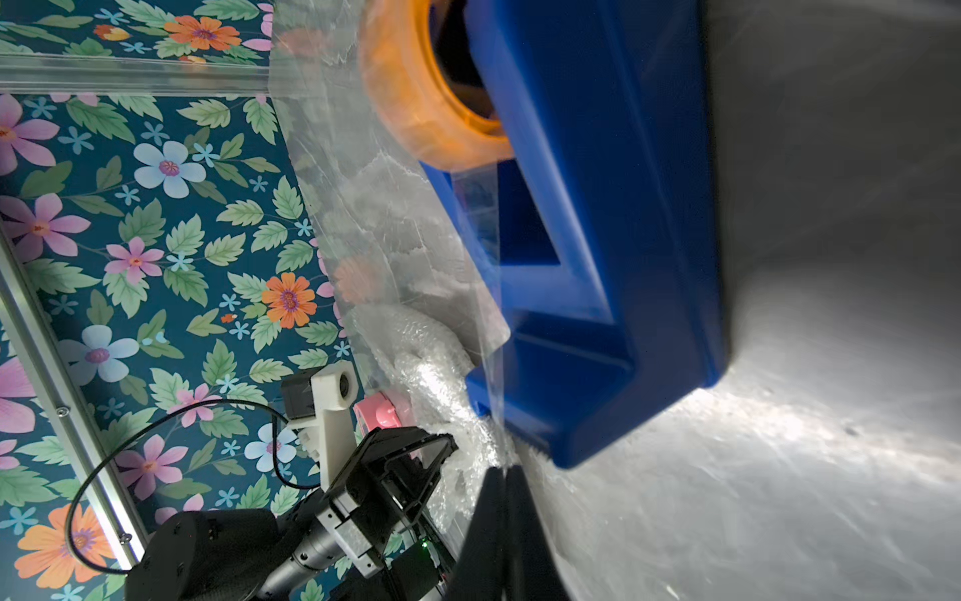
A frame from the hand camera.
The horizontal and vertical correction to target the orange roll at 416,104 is 2 centimetres to the left and 9 centimetres up.
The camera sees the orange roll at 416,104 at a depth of 7 centimetres.
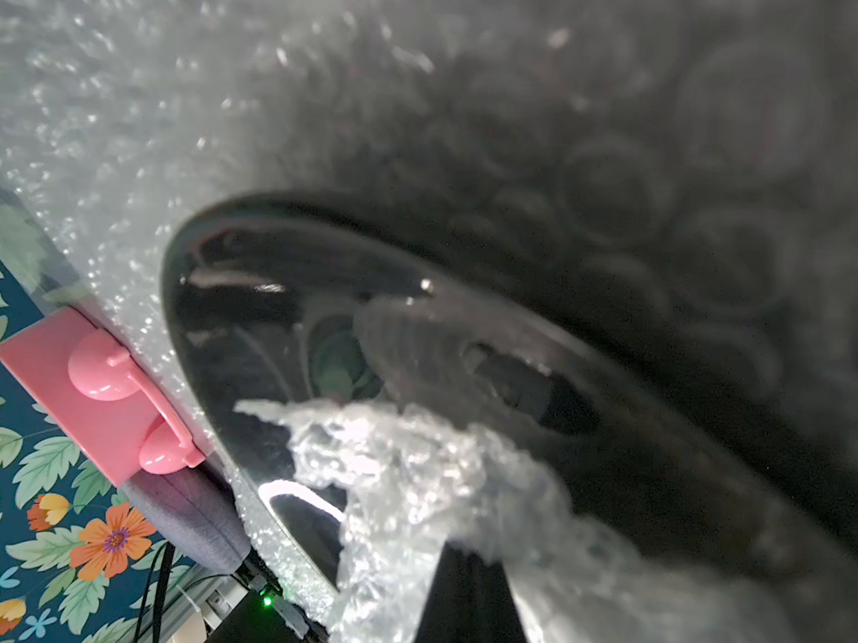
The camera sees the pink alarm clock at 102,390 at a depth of 25 centimetres.
